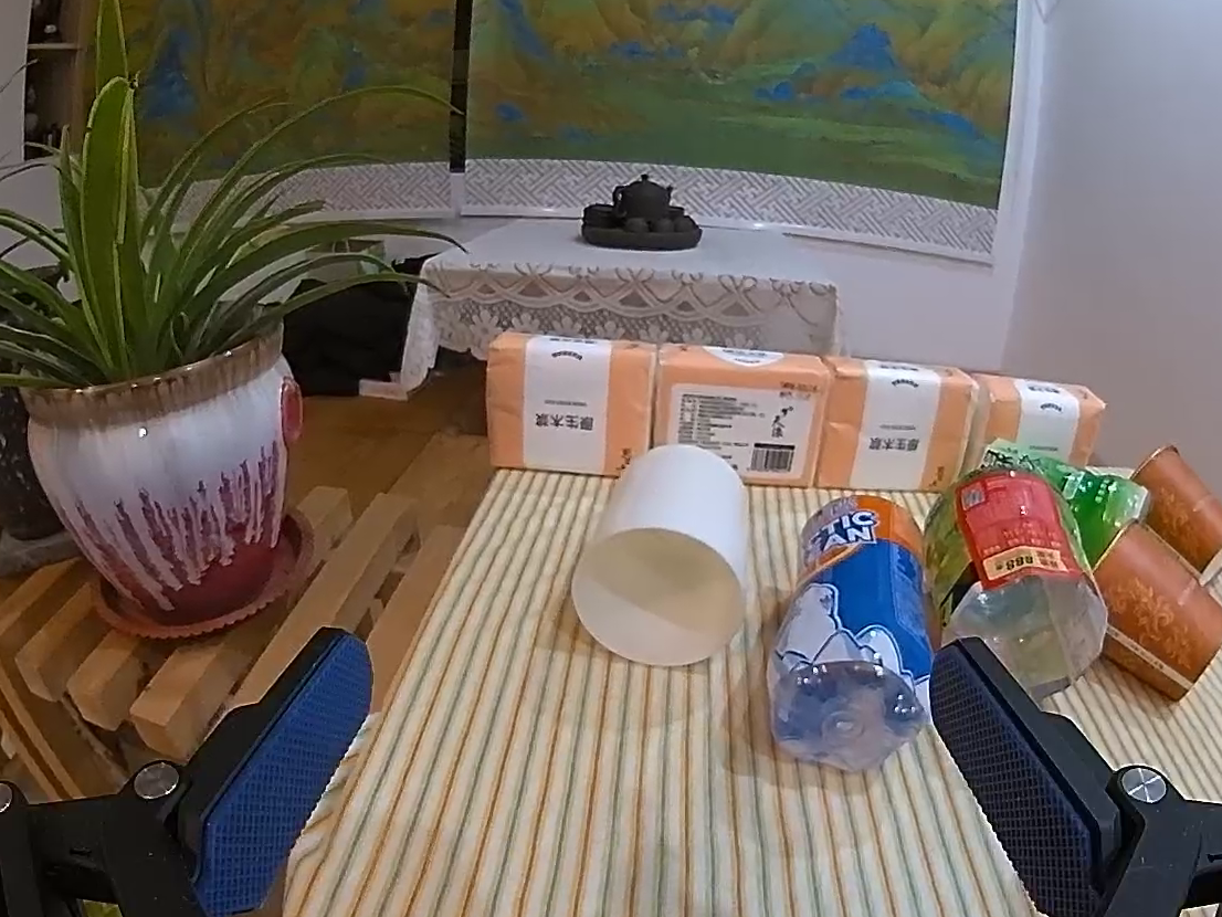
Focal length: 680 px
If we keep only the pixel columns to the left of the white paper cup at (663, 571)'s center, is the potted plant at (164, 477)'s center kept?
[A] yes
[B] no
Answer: [A]
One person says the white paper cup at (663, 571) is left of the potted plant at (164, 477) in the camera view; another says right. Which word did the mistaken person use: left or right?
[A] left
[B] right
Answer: [A]
